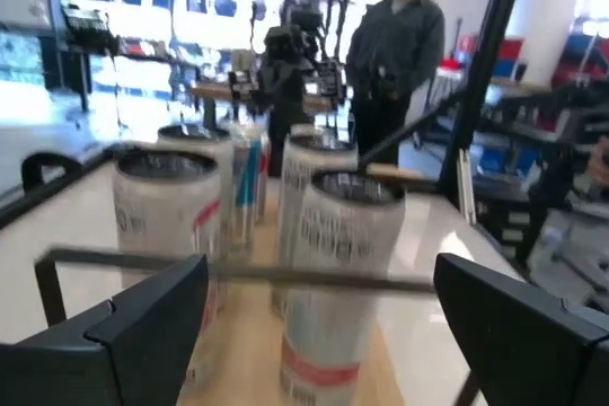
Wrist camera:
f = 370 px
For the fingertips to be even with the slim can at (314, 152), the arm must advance 170 millimetres.
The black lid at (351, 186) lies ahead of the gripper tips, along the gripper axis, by 99 millimetres.
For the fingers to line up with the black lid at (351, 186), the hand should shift 24 millimetres right.
